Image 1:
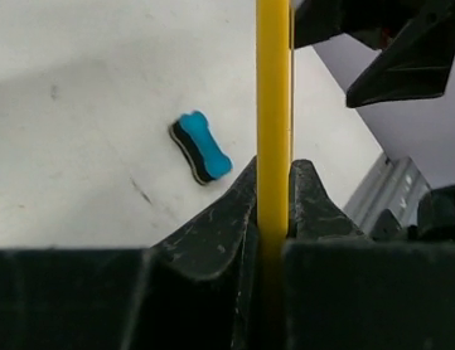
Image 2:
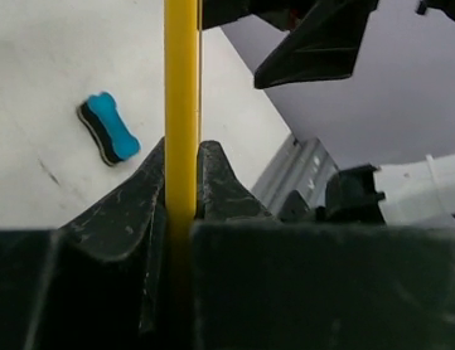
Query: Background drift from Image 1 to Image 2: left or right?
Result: left
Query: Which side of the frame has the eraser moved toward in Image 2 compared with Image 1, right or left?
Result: left
